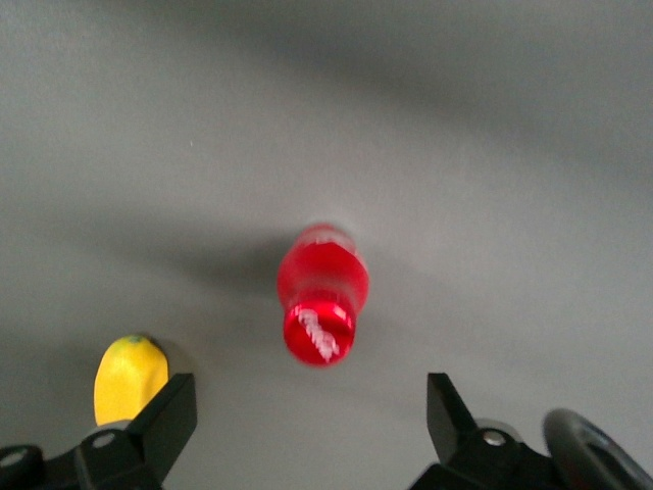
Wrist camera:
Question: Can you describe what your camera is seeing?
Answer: A small red bottle-shaped object with white markings and a rounded yellow object that looks like a fruit are on a plain grey surface, with black gripper fingers at the bottom edge.

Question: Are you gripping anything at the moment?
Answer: No, my gripper is open and isn't holding anything.

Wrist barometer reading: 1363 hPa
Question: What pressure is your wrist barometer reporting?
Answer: It is reporting 1363 hPa.

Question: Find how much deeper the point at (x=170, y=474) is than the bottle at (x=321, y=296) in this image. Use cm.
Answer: 19.6 cm

